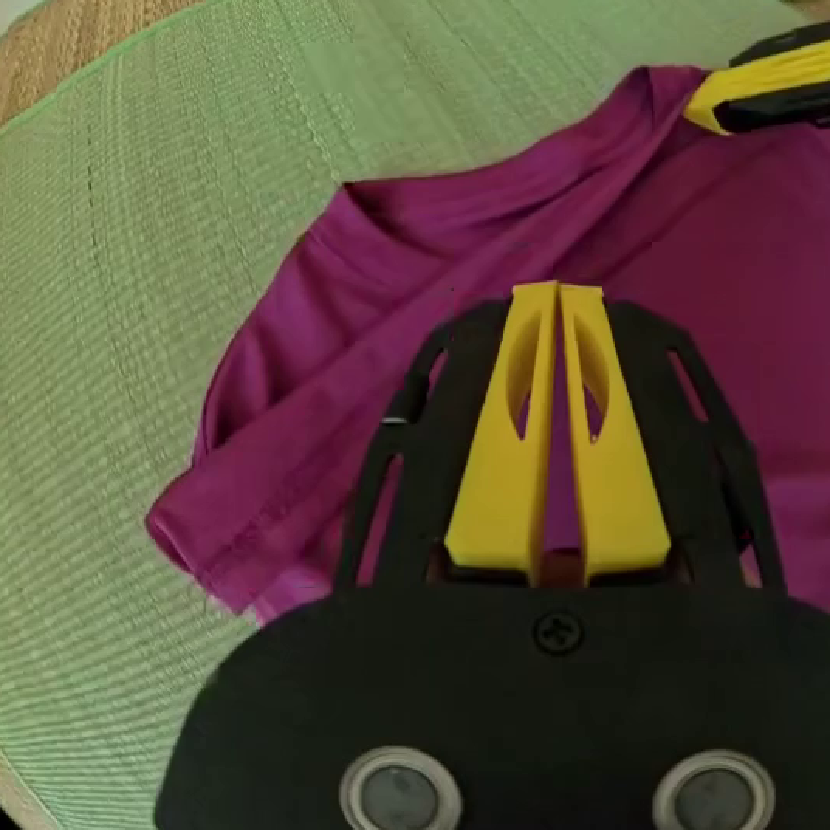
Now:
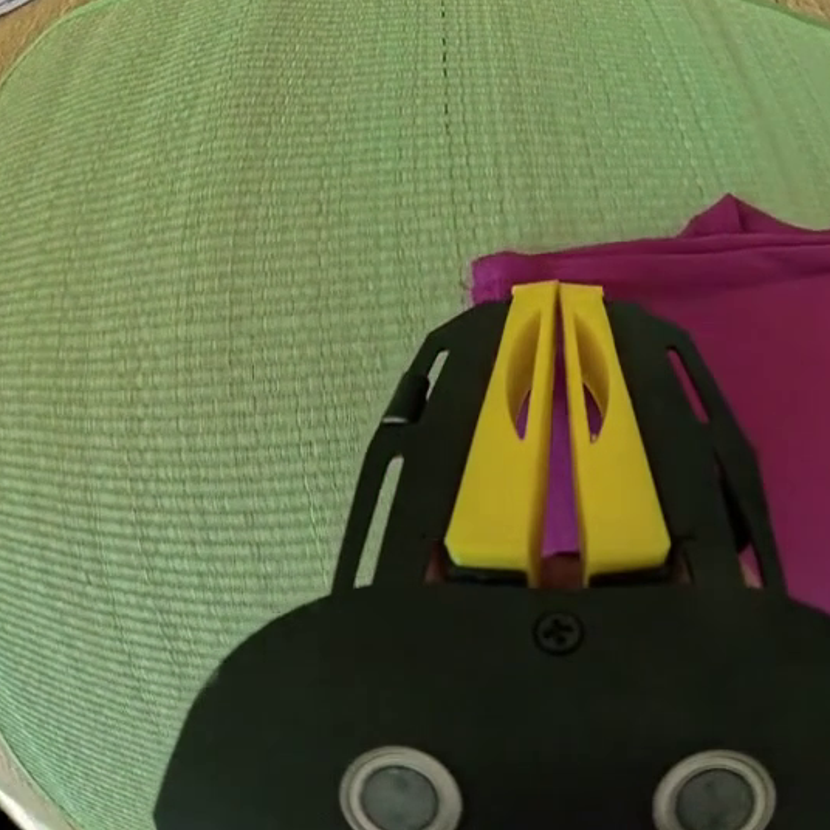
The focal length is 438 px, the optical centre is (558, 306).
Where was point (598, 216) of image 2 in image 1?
[223, 284]
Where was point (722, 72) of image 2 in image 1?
[366, 35]
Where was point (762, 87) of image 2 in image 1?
[426, 25]
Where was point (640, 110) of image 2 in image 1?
[260, 138]
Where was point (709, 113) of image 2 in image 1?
[345, 93]
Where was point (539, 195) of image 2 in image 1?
[169, 292]
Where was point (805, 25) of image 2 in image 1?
out of view
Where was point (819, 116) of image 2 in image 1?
[516, 20]
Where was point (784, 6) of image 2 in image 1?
out of view
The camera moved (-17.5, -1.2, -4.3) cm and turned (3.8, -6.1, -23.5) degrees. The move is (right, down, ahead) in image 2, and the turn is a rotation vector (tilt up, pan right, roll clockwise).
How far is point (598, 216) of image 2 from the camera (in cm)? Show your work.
In image 1: (223, 284)
Lens distortion: too large to triangulate
Estimated depth ≈ 27.0 cm
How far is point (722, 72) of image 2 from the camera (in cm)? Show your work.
In image 1: (366, 35)
Lens distortion: too large to triangulate
Estimated depth ≈ 34.8 cm
